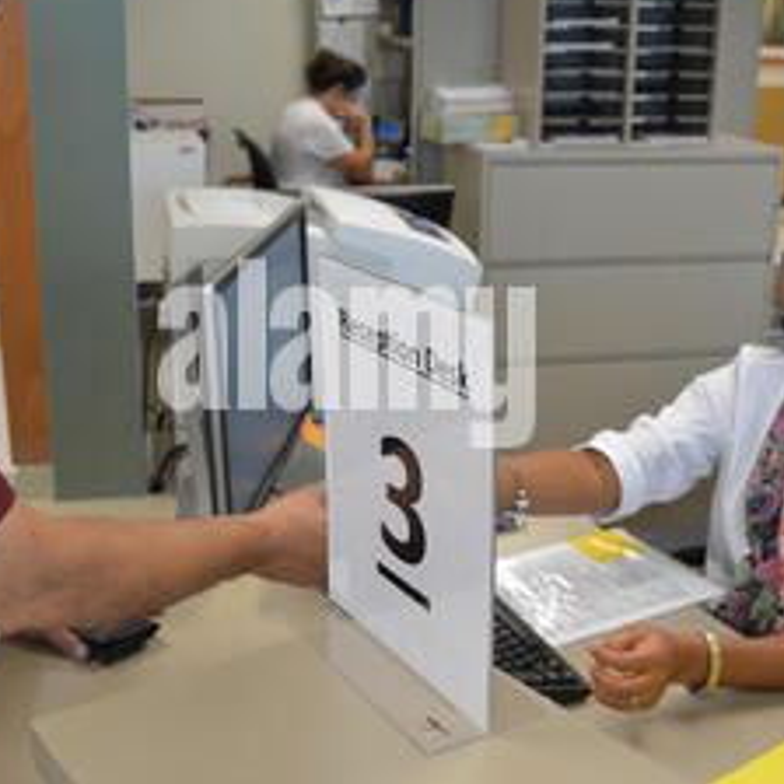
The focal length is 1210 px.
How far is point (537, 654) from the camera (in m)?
1.48
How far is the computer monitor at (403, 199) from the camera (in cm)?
296.2
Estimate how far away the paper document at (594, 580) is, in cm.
172.6
